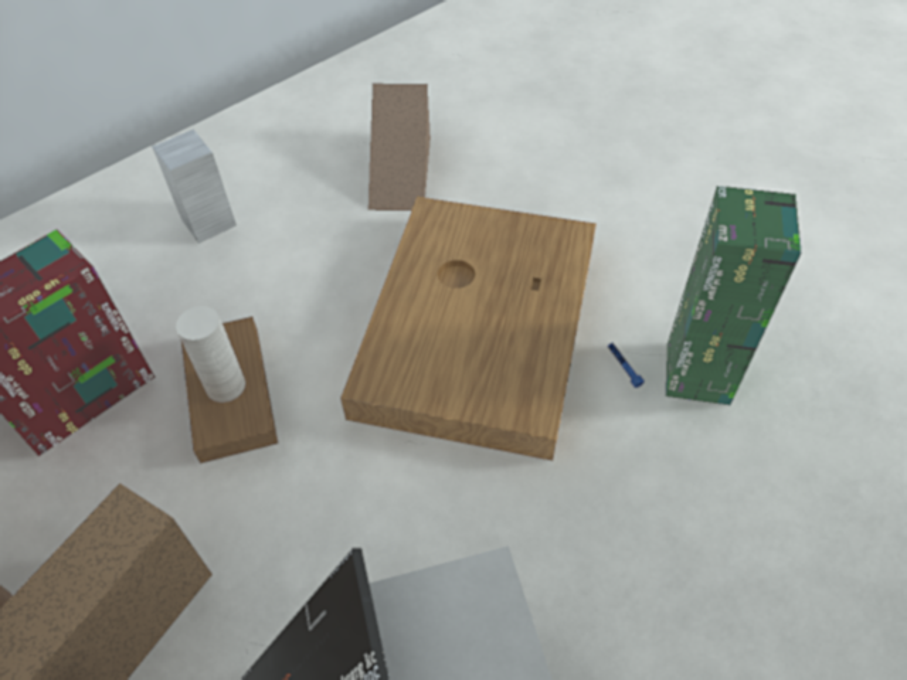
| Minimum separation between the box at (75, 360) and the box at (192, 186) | 9.3 cm |
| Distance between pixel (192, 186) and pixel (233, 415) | 16.9 cm |
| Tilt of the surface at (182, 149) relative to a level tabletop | 0° |
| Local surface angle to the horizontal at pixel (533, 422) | 0° |
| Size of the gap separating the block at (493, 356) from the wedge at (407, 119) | 1.0 cm |
